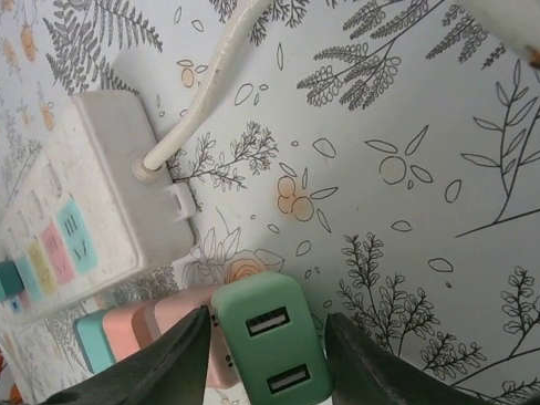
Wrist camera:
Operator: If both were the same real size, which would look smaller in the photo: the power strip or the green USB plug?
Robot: The power strip
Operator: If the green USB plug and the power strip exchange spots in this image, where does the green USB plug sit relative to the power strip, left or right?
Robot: Left
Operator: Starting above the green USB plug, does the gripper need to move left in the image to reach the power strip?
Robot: Yes
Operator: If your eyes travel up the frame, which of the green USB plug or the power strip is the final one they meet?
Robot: The power strip
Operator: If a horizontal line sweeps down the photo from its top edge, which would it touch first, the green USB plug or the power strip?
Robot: The power strip
